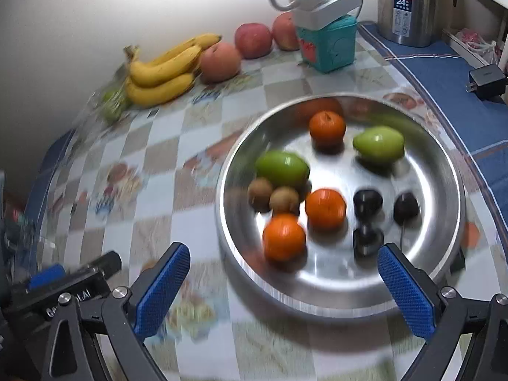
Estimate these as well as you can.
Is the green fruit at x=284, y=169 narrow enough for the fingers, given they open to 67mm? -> Yep.
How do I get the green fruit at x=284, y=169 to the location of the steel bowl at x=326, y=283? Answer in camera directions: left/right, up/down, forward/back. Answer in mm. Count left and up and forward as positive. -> [-37, -99, -30]
